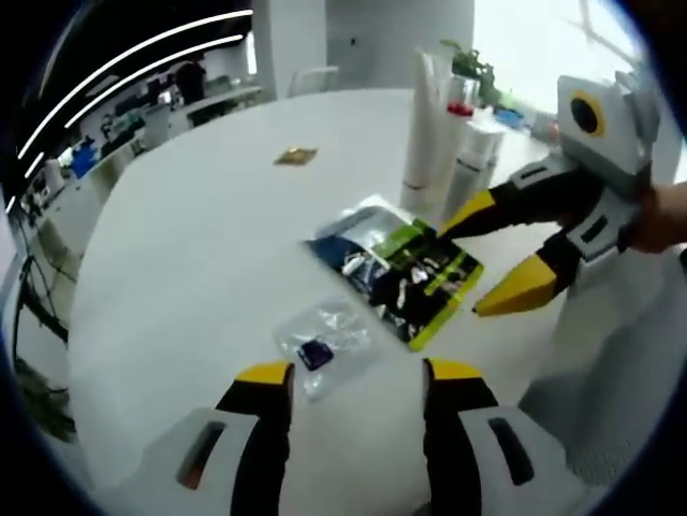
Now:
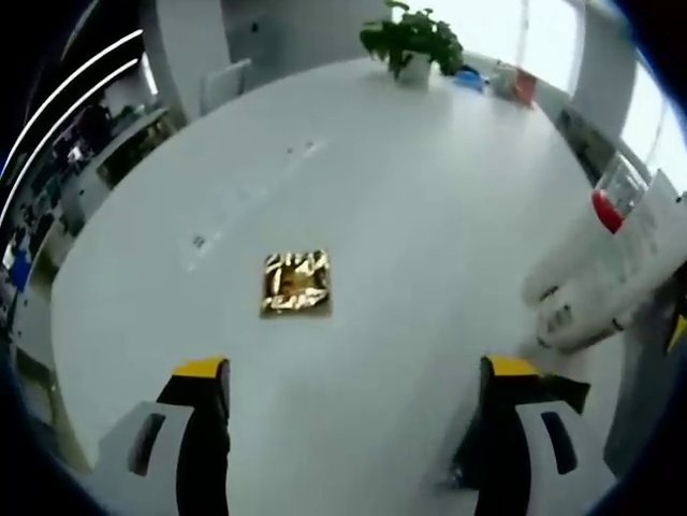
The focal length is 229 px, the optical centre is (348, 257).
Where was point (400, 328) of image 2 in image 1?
[332, 175]
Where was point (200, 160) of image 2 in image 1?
[277, 118]
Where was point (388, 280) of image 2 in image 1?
[340, 162]
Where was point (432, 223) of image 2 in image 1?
[383, 153]
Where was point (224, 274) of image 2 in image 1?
[267, 152]
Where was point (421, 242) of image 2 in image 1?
[369, 156]
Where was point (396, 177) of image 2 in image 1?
[380, 138]
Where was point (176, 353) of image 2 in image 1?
[221, 172]
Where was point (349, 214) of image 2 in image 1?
[341, 144]
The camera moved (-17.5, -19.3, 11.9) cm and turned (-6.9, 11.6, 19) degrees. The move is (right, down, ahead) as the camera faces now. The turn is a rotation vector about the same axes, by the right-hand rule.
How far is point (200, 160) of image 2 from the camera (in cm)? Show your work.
Same point in image 1: (277, 118)
Lens distortion: too large to triangulate
Depth by eye ≈ 36.4 cm
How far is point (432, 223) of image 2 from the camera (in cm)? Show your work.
Same point in image 1: (383, 153)
Lens distortion: too large to triangulate
Depth by eye ≈ 23.9 cm
